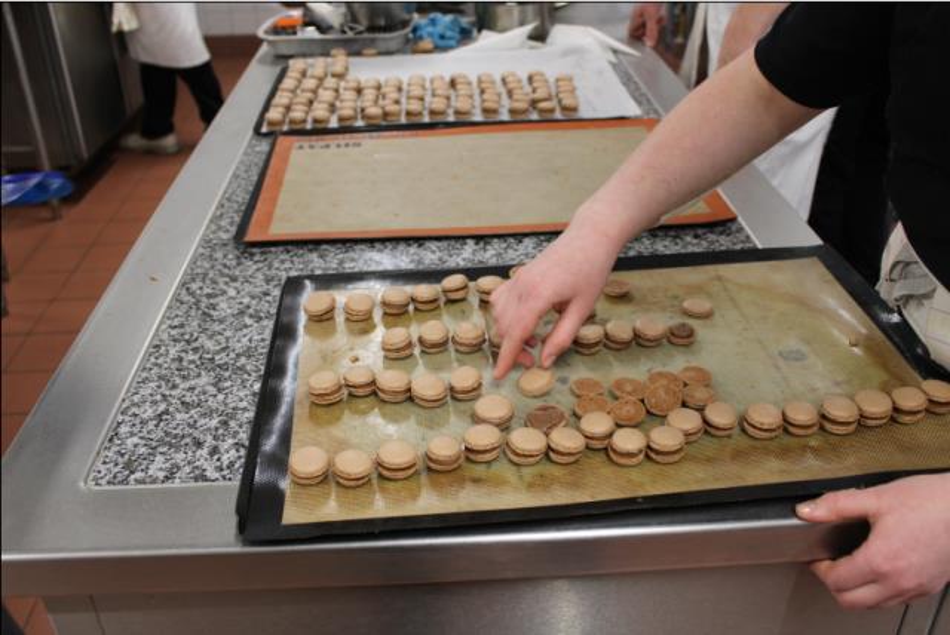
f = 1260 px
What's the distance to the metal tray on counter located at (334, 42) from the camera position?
Estimated at 230.2 centimeters.

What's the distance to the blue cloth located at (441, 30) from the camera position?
Estimated at 236.3 centimeters.

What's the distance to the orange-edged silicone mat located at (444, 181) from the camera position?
Estimated at 177.9 centimeters.

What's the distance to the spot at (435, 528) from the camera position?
Estimated at 127.1 centimeters.

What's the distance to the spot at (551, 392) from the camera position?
Estimated at 139.5 centimeters.

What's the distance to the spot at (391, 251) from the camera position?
Estimated at 164.1 centimeters.

